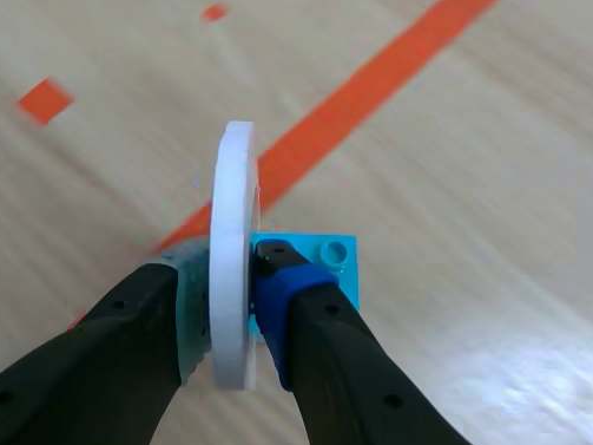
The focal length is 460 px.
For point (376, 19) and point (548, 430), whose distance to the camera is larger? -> point (376, 19)
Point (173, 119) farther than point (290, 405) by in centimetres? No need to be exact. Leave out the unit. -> 5
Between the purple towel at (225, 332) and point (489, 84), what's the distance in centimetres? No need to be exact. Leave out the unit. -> Not found.
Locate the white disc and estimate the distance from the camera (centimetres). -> (234, 197), 10 cm
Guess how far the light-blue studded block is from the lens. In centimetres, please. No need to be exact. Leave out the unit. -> 13
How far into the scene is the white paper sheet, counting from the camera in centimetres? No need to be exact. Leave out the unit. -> Not in the image.
